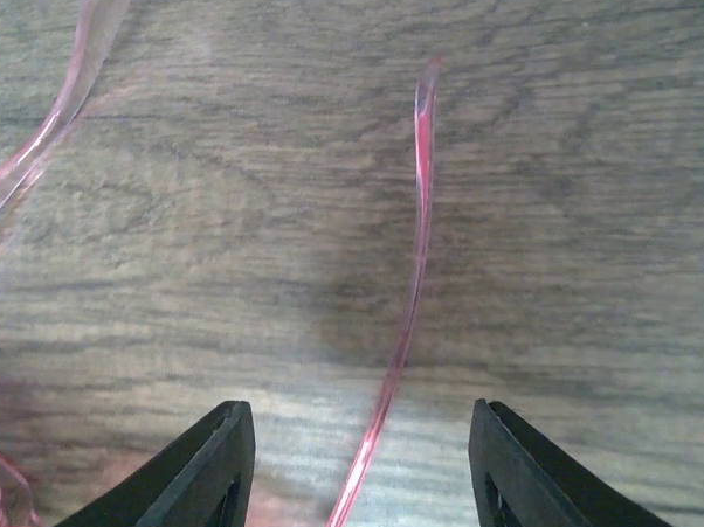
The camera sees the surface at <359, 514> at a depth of 12.1 cm.
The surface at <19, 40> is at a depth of 13.3 cm.
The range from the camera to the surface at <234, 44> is 11.9 cm.
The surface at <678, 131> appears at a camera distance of 9.9 cm.
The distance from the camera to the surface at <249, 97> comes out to 12.0 cm.
